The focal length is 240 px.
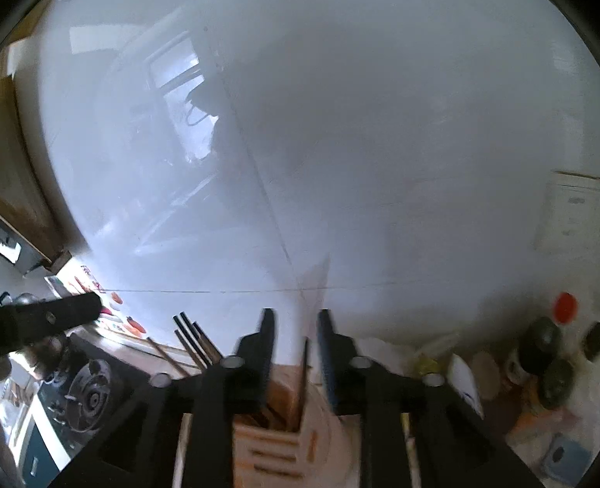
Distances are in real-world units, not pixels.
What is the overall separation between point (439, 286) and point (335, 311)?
4.69 inches

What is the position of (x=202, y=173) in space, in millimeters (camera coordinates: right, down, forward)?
(-88, -65, 197)

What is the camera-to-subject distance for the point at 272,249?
0.755ft

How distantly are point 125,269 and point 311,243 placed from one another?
32.5 cm

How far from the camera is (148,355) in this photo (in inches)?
20.58

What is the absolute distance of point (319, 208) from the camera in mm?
194

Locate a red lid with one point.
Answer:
(565, 308)

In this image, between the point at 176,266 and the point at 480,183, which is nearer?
the point at 480,183

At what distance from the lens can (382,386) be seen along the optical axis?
60mm

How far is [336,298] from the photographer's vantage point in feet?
0.822

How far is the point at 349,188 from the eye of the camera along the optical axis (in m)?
0.180

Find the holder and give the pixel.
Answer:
(274, 438)

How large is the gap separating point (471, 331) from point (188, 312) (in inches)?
16.49

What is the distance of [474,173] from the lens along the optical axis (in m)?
0.145

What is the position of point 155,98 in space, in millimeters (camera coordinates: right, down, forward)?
(-131, -135, 158)

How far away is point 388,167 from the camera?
163 millimetres

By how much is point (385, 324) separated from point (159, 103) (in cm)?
33.4

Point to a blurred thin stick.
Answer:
[304, 380]

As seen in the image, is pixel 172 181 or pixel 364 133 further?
pixel 172 181

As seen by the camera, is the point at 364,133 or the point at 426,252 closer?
the point at 364,133
